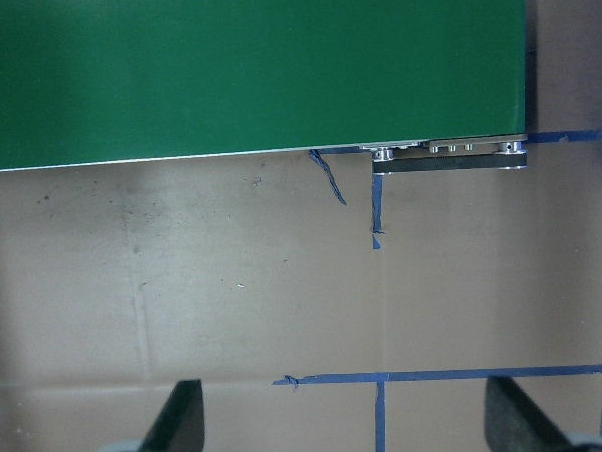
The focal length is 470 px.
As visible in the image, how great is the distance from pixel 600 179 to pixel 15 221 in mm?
583

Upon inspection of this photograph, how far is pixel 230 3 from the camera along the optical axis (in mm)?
364

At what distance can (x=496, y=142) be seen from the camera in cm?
36.9

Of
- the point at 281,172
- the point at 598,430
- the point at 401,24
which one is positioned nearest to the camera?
the point at 401,24

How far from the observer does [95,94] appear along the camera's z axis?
0.381 metres

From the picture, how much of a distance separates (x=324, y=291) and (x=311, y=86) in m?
0.208

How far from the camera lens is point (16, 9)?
373 mm

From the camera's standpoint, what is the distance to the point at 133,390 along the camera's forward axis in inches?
19.87

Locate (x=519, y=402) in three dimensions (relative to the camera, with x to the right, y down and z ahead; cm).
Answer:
(5.9, 4.8, 12.5)

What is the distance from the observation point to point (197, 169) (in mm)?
459

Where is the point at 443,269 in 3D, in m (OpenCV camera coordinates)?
(0.144, 0.044, 0.468)

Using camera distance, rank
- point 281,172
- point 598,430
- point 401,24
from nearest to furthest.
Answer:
point 401,24 < point 281,172 < point 598,430

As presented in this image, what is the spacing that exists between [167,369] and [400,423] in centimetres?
25.6

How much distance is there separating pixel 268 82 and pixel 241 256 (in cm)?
18.0

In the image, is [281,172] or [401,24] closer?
[401,24]

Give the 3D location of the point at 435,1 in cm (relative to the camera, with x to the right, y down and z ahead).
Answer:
(10.5, -17.5, 35.8)

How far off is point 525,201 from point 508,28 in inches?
6.68

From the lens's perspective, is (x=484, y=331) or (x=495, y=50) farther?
(x=484, y=331)

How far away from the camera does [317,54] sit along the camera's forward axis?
369mm

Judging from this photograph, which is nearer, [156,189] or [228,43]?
[228,43]

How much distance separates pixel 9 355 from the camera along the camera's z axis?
0.503 m

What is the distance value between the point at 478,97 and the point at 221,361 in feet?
1.171

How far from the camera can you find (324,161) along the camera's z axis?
1.485ft
